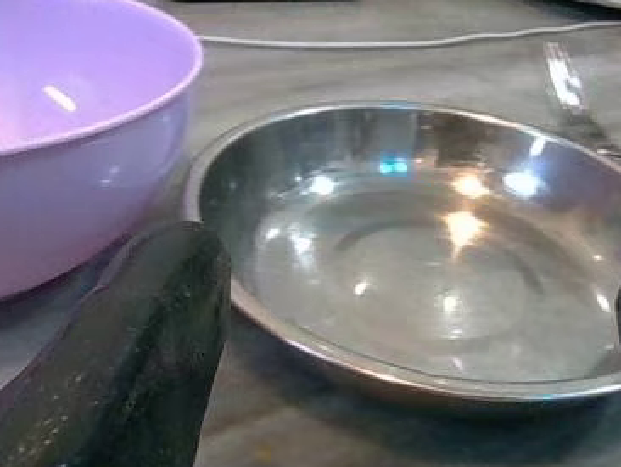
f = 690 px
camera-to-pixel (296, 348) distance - 16.0 cm
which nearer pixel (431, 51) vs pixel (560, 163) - pixel (560, 163)
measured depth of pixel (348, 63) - 39.0 cm
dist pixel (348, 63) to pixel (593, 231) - 20.2 cm
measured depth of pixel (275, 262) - 21.0 cm
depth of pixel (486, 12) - 52.5 cm
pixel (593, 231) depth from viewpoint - 22.8 cm
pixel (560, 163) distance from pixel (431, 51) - 20.1 cm
